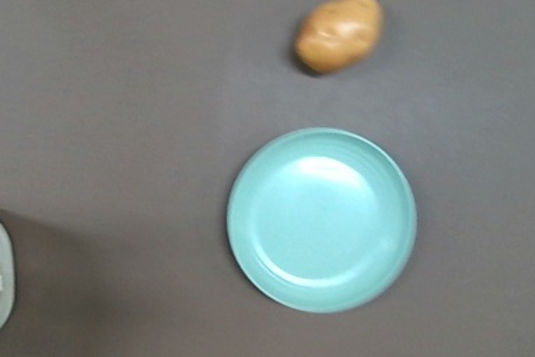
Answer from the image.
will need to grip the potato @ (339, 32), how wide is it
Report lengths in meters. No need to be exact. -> 0.07 m
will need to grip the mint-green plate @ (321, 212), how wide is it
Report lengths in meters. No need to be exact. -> 0.20 m
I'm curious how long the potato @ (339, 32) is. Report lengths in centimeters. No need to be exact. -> 9 cm
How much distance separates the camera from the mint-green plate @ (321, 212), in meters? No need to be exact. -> 0.59 m
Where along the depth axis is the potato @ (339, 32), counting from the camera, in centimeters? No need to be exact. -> 53 cm
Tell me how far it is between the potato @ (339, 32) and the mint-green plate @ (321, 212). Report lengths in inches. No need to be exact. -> 7 in
